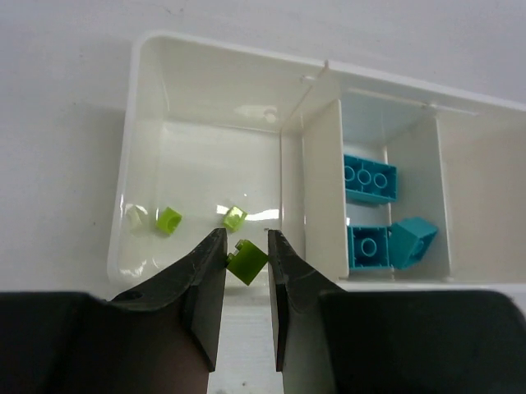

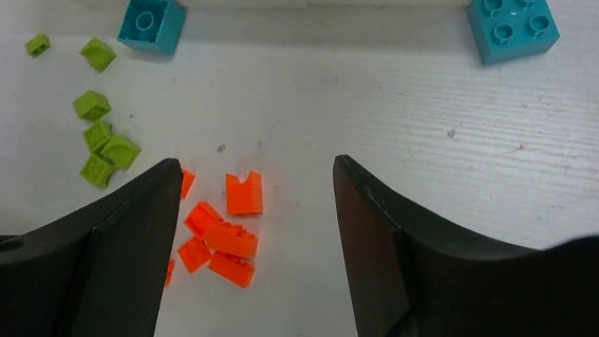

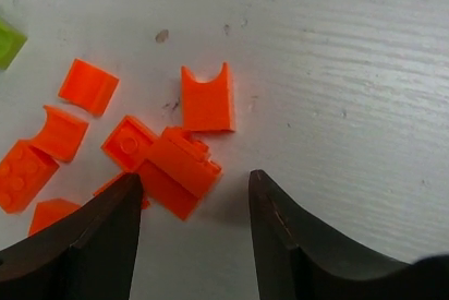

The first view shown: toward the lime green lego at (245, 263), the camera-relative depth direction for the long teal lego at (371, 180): closer
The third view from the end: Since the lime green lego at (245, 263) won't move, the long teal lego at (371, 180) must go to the left in the image to meet it.
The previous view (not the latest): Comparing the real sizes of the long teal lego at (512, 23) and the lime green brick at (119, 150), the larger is the long teal lego.
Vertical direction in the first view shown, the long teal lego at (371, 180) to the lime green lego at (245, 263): down.
